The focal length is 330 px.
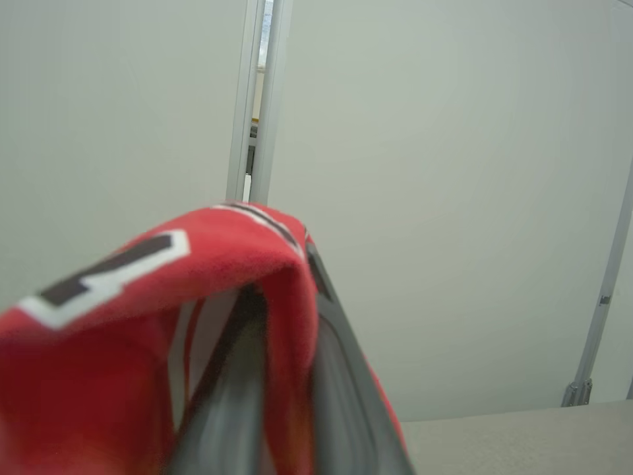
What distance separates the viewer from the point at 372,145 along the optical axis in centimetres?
64.4

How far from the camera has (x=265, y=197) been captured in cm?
59.9

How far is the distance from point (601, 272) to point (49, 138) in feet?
4.24

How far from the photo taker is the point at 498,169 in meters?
0.74

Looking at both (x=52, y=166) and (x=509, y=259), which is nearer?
(x=52, y=166)

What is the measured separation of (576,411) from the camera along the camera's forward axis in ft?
1.87

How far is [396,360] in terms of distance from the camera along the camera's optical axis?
2.524 feet

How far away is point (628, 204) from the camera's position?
85.4 centimetres

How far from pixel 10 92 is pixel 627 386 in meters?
1.44

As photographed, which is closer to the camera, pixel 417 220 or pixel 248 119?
pixel 248 119

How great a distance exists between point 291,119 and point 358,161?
0.507ft

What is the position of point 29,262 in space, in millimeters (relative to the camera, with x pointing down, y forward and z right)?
(40, 477, -464)

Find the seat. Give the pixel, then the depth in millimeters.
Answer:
(564,435), 495 millimeters

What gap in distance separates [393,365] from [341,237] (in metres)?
0.34

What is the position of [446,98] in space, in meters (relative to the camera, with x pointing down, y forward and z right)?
(-0.282, 0.672, 0.263)

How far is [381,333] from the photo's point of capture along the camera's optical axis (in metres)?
0.74

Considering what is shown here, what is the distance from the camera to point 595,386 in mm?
908

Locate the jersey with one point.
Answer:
(136, 317)
